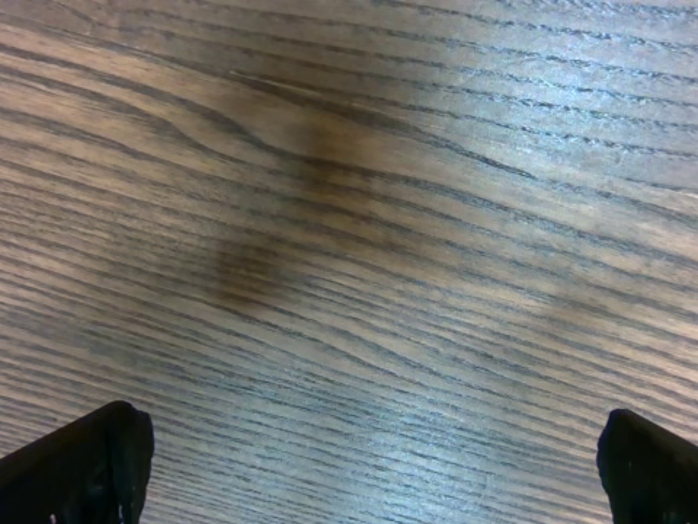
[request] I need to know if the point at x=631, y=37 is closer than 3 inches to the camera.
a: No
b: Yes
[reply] a
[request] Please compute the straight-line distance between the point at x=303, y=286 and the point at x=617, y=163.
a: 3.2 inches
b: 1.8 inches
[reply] a
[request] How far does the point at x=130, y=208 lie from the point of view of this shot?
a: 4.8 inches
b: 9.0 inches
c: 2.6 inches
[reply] a
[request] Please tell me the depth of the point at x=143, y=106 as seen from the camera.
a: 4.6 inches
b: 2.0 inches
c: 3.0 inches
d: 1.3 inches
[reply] a
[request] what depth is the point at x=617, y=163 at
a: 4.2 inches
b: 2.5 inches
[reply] a
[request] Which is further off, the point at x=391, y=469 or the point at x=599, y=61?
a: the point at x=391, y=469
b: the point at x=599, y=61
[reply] a
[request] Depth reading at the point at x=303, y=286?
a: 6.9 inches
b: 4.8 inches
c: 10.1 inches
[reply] b
